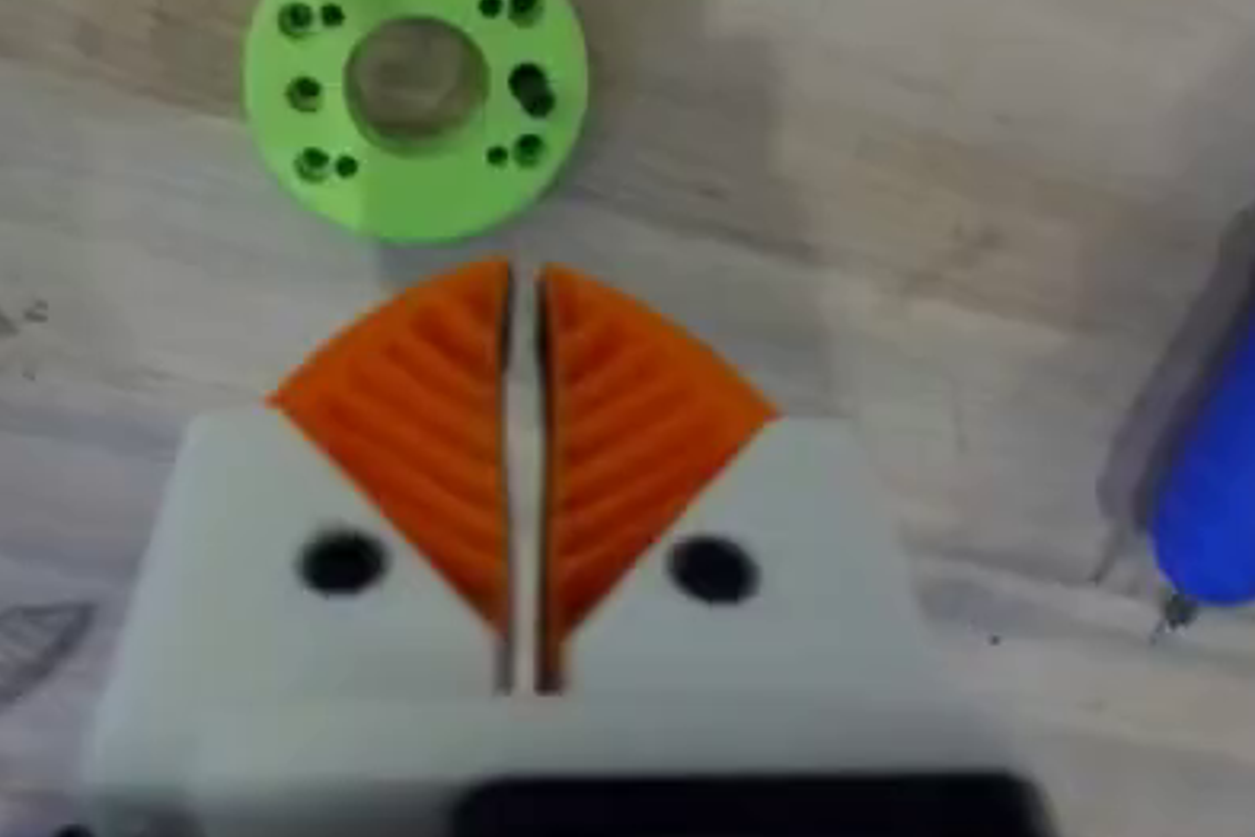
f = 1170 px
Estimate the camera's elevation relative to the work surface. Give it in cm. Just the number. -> 31.3
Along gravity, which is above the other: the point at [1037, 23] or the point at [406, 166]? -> point at [406, 166]
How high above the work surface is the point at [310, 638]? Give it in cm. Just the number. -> 22.7
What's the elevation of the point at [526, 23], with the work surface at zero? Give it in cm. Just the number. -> 1.9
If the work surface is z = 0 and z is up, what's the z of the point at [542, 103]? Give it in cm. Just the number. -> 2.1
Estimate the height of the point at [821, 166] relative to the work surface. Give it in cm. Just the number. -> 0.0
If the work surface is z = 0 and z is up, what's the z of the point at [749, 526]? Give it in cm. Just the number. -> 22.3
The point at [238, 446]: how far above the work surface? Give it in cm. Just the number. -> 20.3
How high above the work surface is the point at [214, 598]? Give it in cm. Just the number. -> 22.1
